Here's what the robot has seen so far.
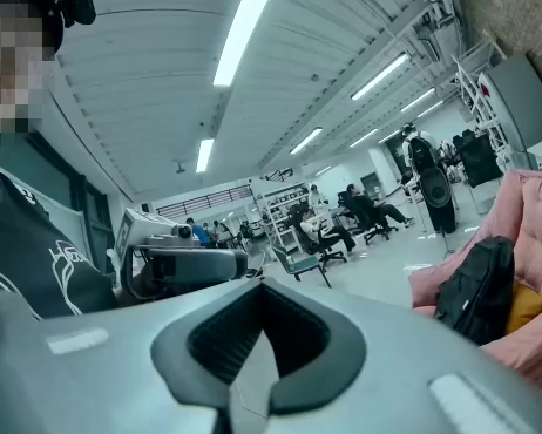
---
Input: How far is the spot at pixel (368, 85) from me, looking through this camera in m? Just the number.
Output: 2.28
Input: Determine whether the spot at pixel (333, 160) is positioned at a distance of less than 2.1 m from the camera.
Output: No
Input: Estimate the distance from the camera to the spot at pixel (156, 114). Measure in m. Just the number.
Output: 1.86
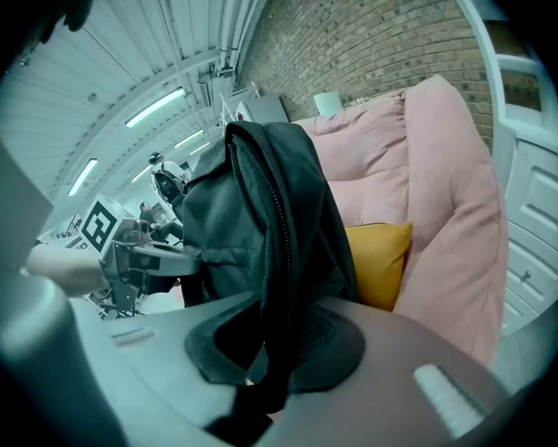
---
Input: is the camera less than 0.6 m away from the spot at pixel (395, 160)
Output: Yes
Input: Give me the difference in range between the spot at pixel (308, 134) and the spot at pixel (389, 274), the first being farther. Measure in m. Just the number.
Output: 0.18
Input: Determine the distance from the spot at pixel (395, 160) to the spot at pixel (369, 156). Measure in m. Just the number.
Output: 0.06
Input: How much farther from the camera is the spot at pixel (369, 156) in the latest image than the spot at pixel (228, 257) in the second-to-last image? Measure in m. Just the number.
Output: 0.11
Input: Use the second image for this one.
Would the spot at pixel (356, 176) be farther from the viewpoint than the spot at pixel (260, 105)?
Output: No
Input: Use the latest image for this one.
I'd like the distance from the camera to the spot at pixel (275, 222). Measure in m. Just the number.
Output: 0.08
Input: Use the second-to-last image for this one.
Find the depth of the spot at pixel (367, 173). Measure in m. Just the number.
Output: 4.41
